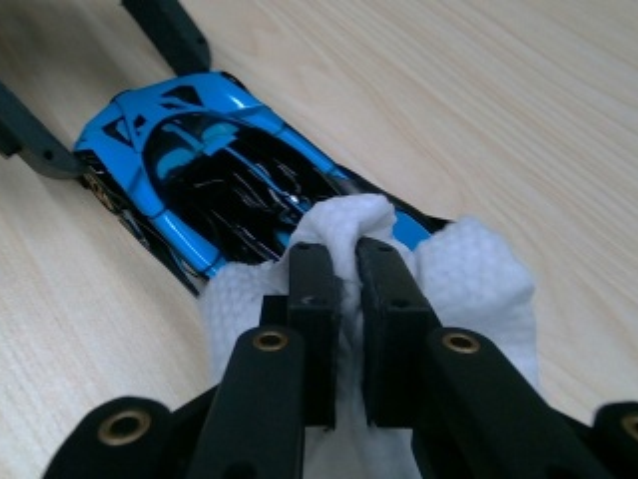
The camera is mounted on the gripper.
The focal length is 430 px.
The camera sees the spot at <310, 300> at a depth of 0.07 metres.
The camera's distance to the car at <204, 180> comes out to 0.14 metres.
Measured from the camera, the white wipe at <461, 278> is 0.09 metres away.
